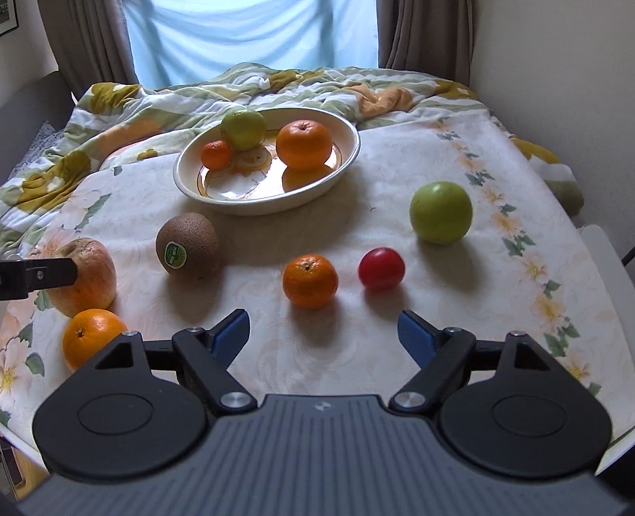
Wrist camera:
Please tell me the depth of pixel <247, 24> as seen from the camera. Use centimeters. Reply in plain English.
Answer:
Pixel <247, 24> is at a depth of 113.8 centimetres.
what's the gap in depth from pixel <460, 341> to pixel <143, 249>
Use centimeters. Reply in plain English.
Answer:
Subtracting the depth of pixel <460, 341> from that of pixel <143, 249> gives 16.5 centimetres.
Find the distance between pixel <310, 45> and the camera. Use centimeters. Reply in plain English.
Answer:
The depth of pixel <310, 45> is 125.1 centimetres.
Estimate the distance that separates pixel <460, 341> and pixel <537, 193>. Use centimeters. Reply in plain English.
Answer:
The real-world distance between pixel <460, 341> and pixel <537, 193> is approximately 27.6 centimetres.
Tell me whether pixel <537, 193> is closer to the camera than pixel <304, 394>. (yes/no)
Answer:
no
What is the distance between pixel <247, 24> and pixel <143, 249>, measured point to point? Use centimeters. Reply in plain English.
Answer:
A string stretched from pixel <247, 24> to pixel <143, 249> would measure 142.2 centimetres.
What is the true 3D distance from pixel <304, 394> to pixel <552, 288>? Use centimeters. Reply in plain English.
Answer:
The Euclidean distance from pixel <304, 394> to pixel <552, 288> measures 21.1 centimetres.
